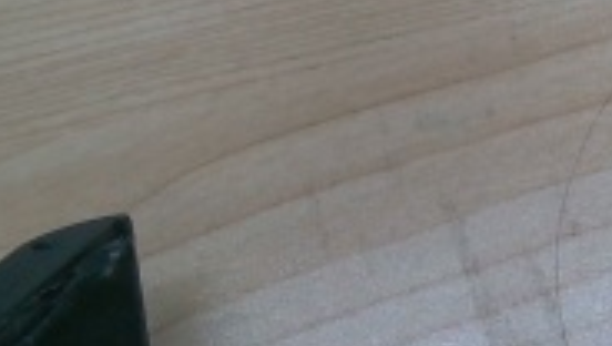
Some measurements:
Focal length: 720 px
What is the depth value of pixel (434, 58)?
approximately 120 millimetres

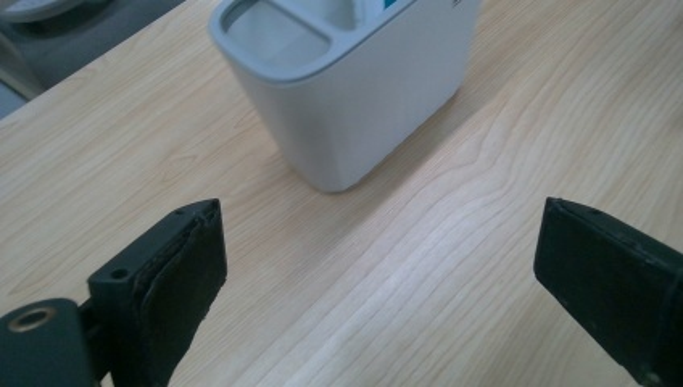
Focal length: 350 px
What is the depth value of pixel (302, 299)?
approximately 216 millimetres

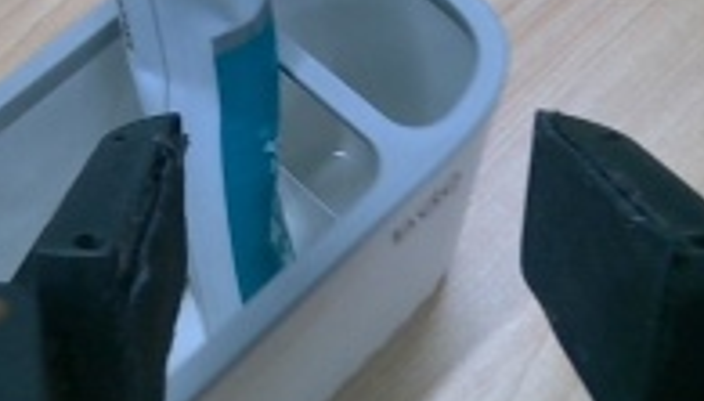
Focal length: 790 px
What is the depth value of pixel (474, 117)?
approximately 150 millimetres

